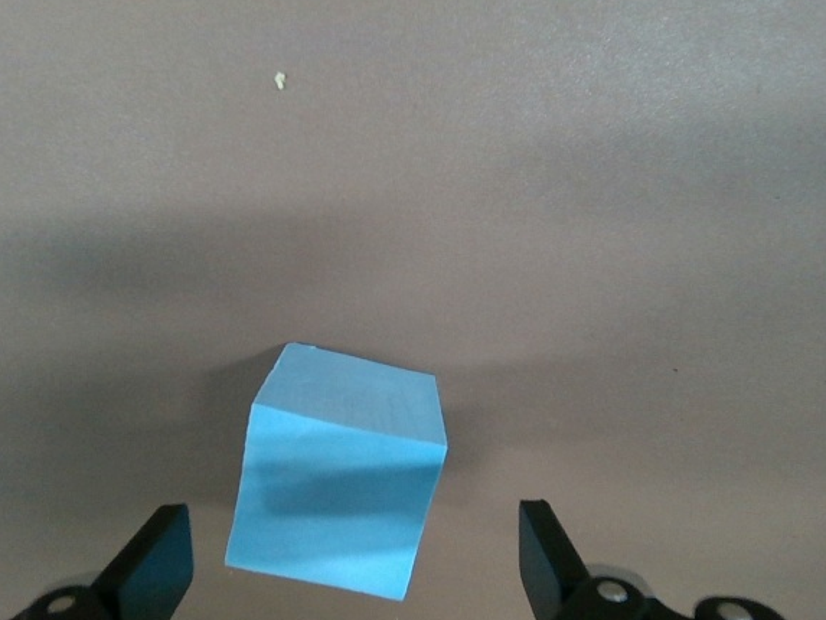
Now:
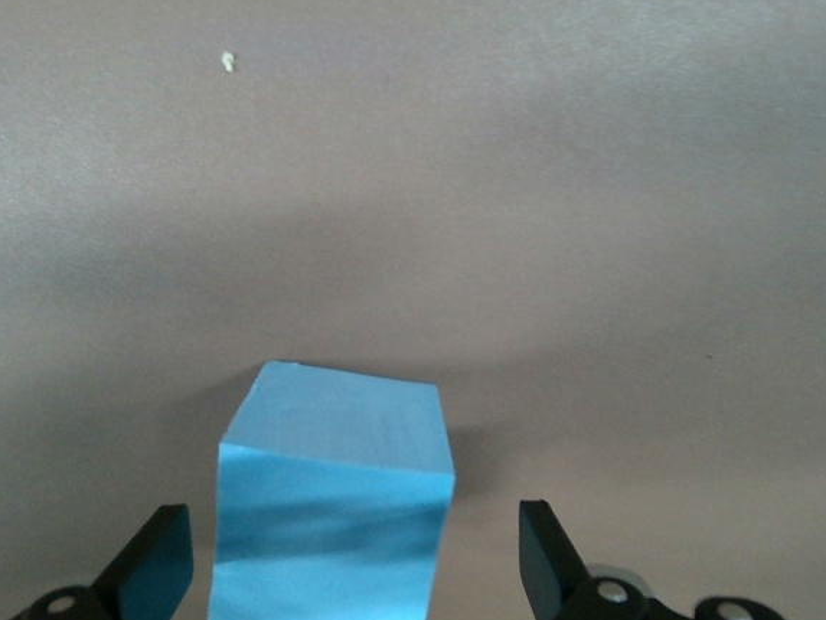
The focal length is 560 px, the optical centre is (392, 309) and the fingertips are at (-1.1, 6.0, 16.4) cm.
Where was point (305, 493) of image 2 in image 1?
[320, 451]
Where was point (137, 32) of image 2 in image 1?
[204, 49]
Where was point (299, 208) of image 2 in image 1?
[328, 211]
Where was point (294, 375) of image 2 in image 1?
[312, 356]
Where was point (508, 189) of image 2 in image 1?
[511, 209]
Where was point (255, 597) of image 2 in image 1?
[269, 540]
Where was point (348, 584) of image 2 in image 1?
[349, 533]
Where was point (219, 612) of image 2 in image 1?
[237, 551]
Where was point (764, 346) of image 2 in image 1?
[725, 364]
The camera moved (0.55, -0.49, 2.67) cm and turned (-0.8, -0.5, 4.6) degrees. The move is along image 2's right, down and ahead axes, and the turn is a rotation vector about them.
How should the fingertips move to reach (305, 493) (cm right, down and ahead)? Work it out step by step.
Match in image 1: (320, 451)
Lens distortion: small
With the camera's turn undone = (320, 451) rotated by (0.8, 0.5, -4.6) degrees = (336, 448)
Shift in y = 448 - 493 = -45 px
Pixels from centre = 448 - 309 = 139 px
Depth = (focal length * move down - pixels from centre * move ahead) / shift = (560 * (-0.49) - 139 * 2.67) / (-45) = (-274.4 - 371.13) / (-45) = -645.53 / (-45) = 14.3 cm
Right of the camera = (x - centre x) * depth / focal length = (305 - 392) * 14.3 / 560 = -2.2 cm
Down from the camera = (y - centre y) * depth / focal length = (493 - 309) * 14.3 / 560 = 4.7 cm
From the fingertips = (right, down, depth) - fingertips = (-2.2, 4.7, 14.3) - (-1.1, 6.0, 16.4) = (-1.1, -1.3, -2.1) cm
Would the fingertips close on that exact spot? maybe
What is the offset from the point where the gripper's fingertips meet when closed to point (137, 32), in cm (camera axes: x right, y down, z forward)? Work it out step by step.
Match in image 1: (204, 49)
Lens distortion: small
With the camera's turn undone = (204, 49) rotated by (0.8, 0.5, -4.6) degrees = (188, 56)
Shift in x = 188 - 137 = 51 px
Pixels from centre = 188 - 392 = -204 px
Depth = (focal length * move right - pixels from centre * move ahead) / shift = (560 * 0.55 - (-204) * 2.67) / 51 = (308 - (-544.68)) / 51 = 852.68 / 51 = 16.7 cm
Right of the camera ≈ -7.7 cm
Down from the camera ≈ -8.4 cm
From the fingertips = (right, down, depth) - fingertips = (-7.7, -8.4, 16.7) - (-1.1, 6.0, 16.4) = (-6.6, -14.4, 0.3) cm
Would the fingertips close on that exact spot? no
